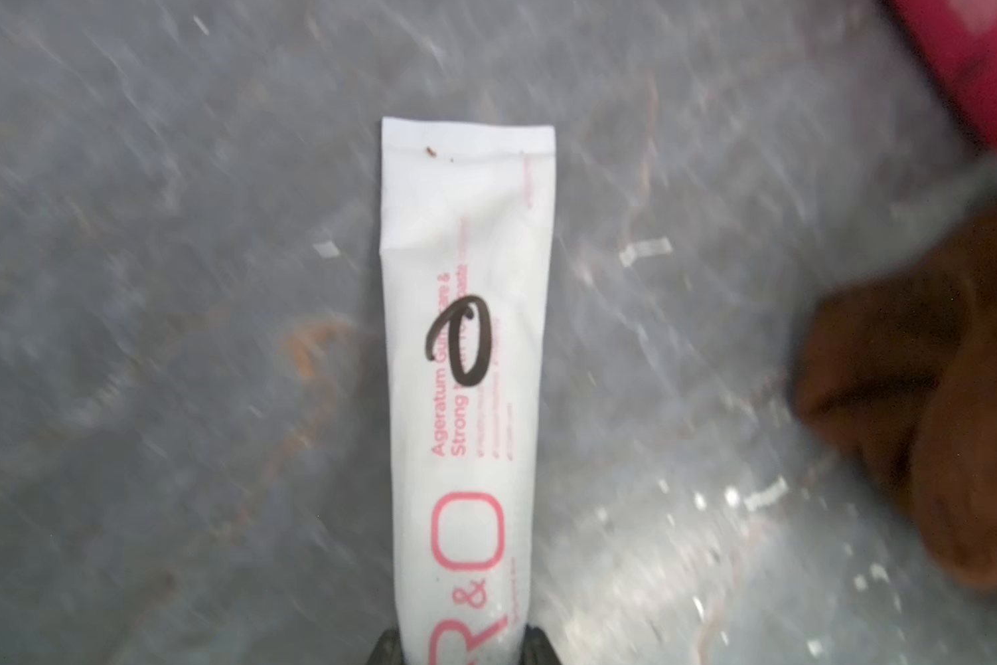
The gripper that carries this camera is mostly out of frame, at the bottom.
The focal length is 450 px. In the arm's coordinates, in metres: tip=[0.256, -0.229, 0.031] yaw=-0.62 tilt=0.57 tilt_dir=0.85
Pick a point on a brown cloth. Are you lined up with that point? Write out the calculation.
Brown cloth: pixel (948, 373)
Going straight down, the gripper lands at: (460, 648)
Error right in the image ≈ 0.121 m
Error up in the image ≈ 0.057 m
Image right, in the arm's axes = (cos(yaw), sin(yaw)) = (cos(-0.62), sin(-0.62)) = (0.814, -0.581)
Image up, in the arm's axes = (-sin(yaw), cos(yaw)) = (0.581, 0.814)
Move = error right × image right + error up × image up = 0.121 × (0.814, -0.581) + 0.057 × (0.581, 0.814) = (0.132, -0.024) m
Goal = tip + move = (0.256, -0.229) + (0.132, -0.024) = (0.388, -0.253) m
Distance to move = √(0.132² + (-0.024)²) = 0.134 m
Lined up (within 0.02 m)? 0.134 ≥ 0.02, so no
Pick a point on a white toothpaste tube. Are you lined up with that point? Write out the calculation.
White toothpaste tube: pixel (470, 177)
Going straight down, the gripper lands at: (460, 648)
Error right in the image ≈ 0.004 m
Error up in the image ≈ 0.110 m
Image right, in the arm's axes = (cos(yaw), sin(yaw)) = (cos(-0.62), sin(-0.62)) = (0.814, -0.581)
Image up, in the arm's axes = (-sin(yaw), cos(yaw)) = (0.581, 0.814)
Move = error right × image right + error up × image up = 0.004 × (0.814, -0.581) + 0.110 × (0.581, 0.814) = (0.067, 0.087) m
Goal = tip + move = (0.256, -0.229) + (0.067, 0.087) = (0.323, -0.142) m
Distance to move = √(0.067² + 0.087²) = 0.110 m
Lined up (within 0.02 m)? 0.110 ≥ 0.02, so no
